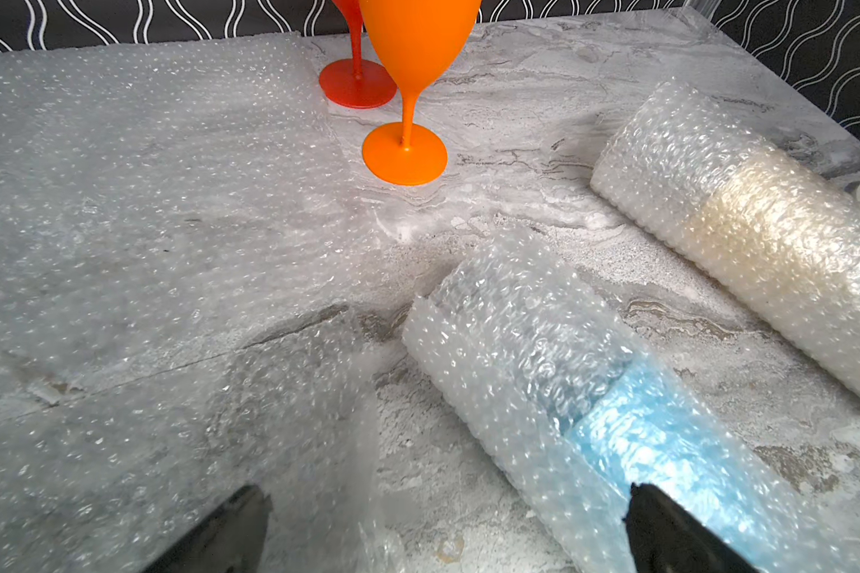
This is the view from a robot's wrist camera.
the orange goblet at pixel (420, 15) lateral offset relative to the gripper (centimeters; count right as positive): -2
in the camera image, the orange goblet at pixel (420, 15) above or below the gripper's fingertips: above
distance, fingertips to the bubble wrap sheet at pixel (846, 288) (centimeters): 31
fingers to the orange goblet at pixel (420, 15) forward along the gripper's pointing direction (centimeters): 19
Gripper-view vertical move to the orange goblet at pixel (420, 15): up
